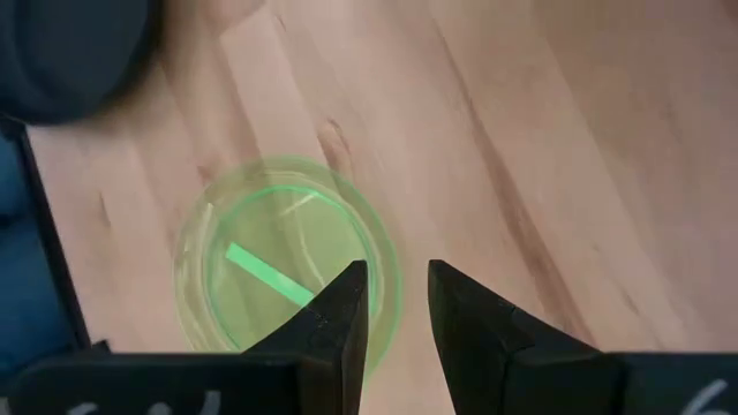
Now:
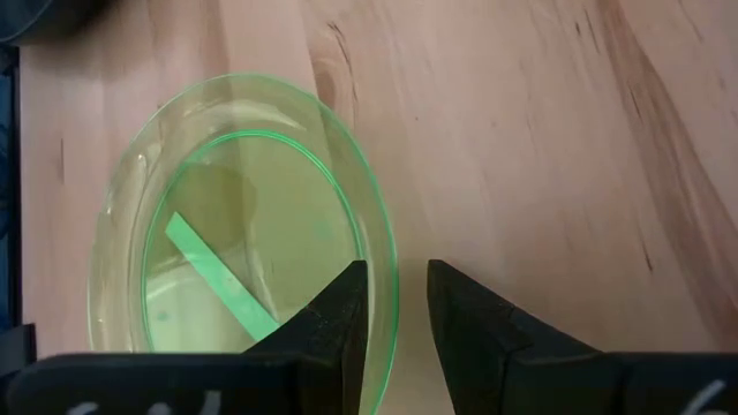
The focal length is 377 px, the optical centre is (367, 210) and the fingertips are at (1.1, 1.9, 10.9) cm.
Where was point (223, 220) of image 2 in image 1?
[271, 244]
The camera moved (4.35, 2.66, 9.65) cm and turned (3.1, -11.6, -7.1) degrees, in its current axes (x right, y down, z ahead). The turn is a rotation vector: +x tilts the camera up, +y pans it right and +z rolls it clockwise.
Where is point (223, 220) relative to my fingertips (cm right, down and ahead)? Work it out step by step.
Match in image 1: (271, 244)
Lens distortion: small
Corrected for the turn = (271, 244) rotated by (-3.1, 11.6, 7.1) degrees = (344, 256)
Disparity in x = 344 − 223 = 121 px
Pixels from centre = 344 − 367 = -23 px
Depth = (focal length × move right − pixels from centre × move ahead) ÷ disparity = (377 × 4.35 − (-23) × 9.65) ÷ 121 = (1639.95 − (-221.95)) ÷ 121 = 1861.9 ÷ 121 = 15.4 cm
Right of the camera = (x − centre x) × depth ÷ focal length = (223 − 367) × 15.4 ÷ 377 = -5.9 cm
Down from the camera = (y − centre y) × depth ÷ focal length = (220 − 210) × 15.4 ÷ 377 = 0.4 cm
From the fingertips = (right, down, depth) − fingertips = (-5.9, 0.4, 15.4) − (1.1, 1.9, 10.9) = (-7.0, -1.5, 4.5) cm
Between the fingers? no
